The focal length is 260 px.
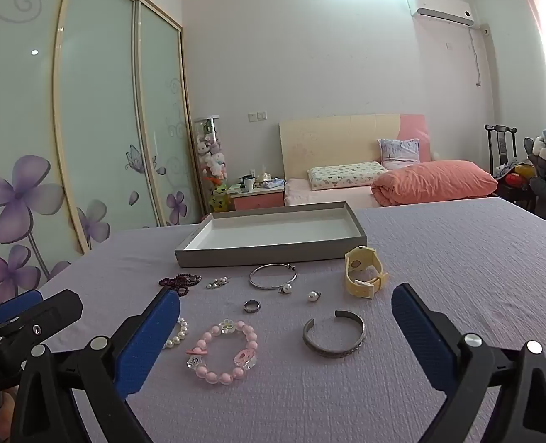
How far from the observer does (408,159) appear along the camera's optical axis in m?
2.086

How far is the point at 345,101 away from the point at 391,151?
650mm

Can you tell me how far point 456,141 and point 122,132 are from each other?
3089mm

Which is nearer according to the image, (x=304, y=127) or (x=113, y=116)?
(x=113, y=116)

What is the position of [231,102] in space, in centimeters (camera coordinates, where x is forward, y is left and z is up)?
(226.7, 41.0, 114.5)

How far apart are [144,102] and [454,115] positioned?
9.689 ft

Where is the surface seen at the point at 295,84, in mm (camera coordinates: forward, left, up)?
(2170, -198, 1297)

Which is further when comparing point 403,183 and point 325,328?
point 403,183

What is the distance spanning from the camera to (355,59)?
2.025 metres

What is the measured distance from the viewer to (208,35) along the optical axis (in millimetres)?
2037

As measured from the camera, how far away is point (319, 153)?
228.9 centimetres

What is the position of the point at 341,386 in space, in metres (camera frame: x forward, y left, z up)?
(0.184, -0.058, -0.145)

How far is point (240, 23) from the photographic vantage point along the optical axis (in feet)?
6.504

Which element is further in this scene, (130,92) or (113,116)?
(130,92)

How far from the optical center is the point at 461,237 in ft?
1.251

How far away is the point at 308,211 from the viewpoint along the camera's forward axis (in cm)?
58.6

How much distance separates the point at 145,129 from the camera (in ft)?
5.101

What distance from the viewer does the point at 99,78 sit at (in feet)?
3.474

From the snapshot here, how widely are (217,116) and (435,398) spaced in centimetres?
241.5

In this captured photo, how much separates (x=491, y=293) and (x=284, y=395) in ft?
0.916

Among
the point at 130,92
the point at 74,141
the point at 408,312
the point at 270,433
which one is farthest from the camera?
the point at 130,92

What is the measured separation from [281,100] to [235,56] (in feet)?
2.152

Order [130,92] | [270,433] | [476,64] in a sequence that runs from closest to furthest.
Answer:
1. [270,433]
2. [130,92]
3. [476,64]
